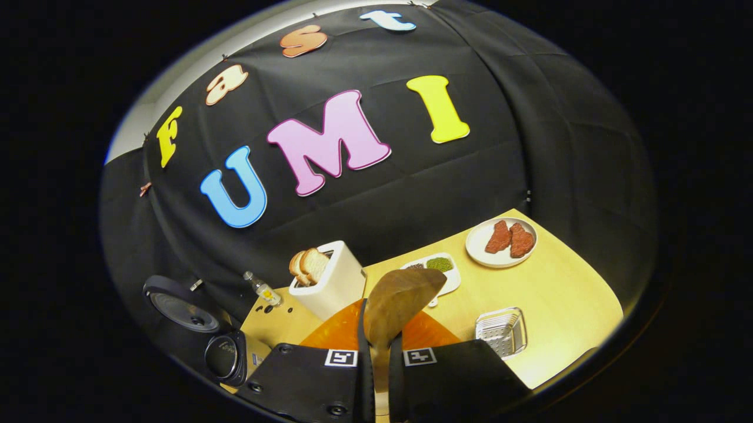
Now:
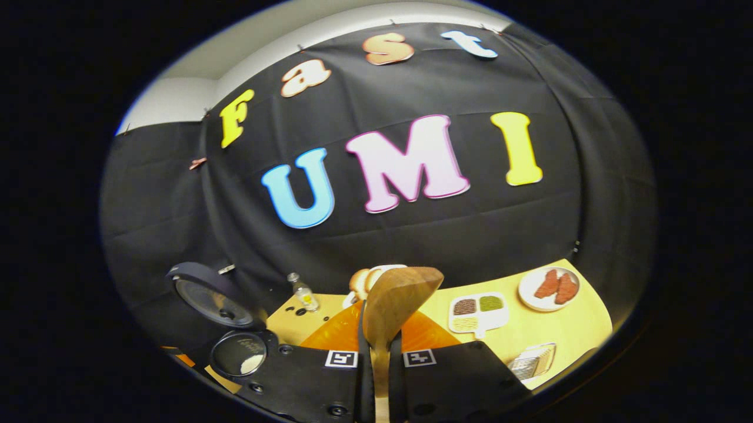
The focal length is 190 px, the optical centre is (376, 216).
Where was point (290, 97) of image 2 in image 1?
[213, 105]
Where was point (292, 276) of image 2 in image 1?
[246, 275]
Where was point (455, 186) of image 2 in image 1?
[377, 153]
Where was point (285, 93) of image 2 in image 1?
[208, 102]
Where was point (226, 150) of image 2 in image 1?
[165, 169]
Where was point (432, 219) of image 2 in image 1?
[362, 190]
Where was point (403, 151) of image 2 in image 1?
[320, 131]
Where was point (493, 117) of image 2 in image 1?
[408, 83]
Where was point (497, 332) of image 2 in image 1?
[453, 296]
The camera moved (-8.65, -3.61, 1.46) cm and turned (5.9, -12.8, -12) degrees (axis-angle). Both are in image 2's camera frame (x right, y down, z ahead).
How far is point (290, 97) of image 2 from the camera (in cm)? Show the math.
Same point in image 1: (213, 105)
Lens distortion: too large to triangulate
Depth by eye ≈ 59.5 cm
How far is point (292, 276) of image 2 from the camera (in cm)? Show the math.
Same point in image 1: (246, 275)
Lens distortion: too large to triangulate
Depth by eye ≈ 57.1 cm
